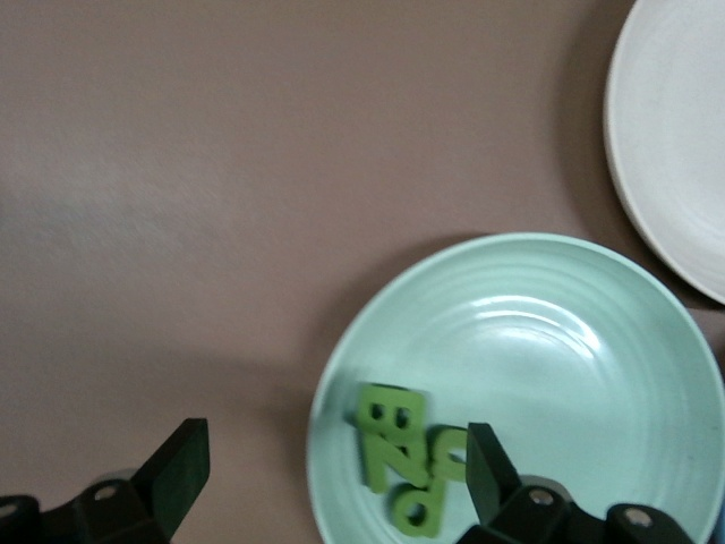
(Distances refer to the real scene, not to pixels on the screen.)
- distance from the spot at column 599, row 381 to the spot at column 197, row 119? No need to be exact.
- ~24 centimeters
- Can the camera see the green letters right now? True or false?
- true
- The spot at column 675, row 452 — depth? No need to be exact.
- ~21 centimeters
